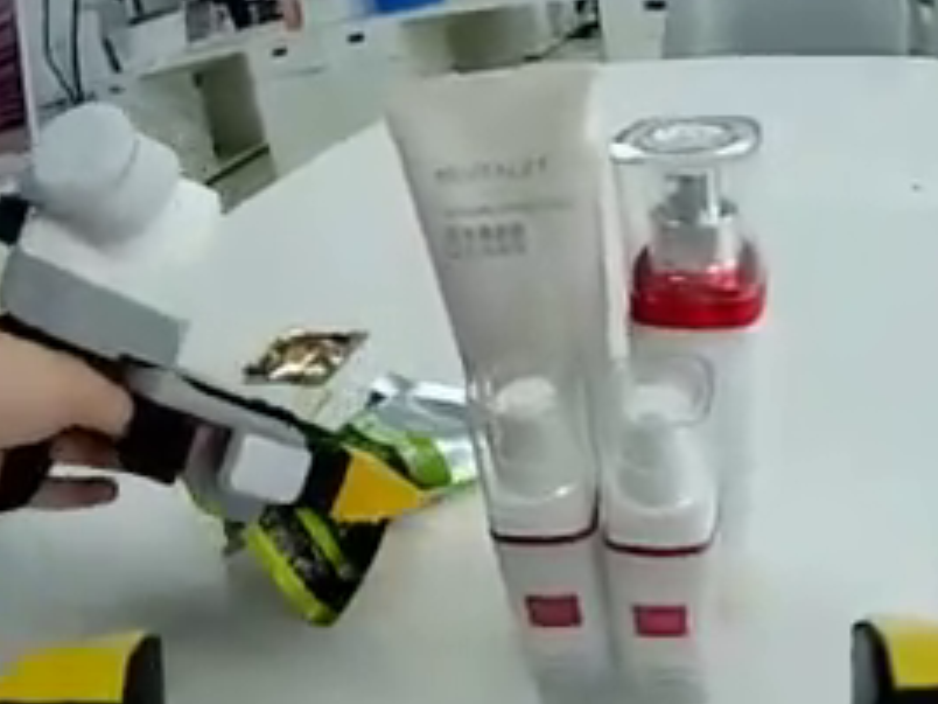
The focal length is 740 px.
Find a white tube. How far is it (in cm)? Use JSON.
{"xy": [495, 145], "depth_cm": 19.5}
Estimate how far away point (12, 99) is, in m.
0.527
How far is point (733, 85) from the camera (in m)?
0.879
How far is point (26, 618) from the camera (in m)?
0.277
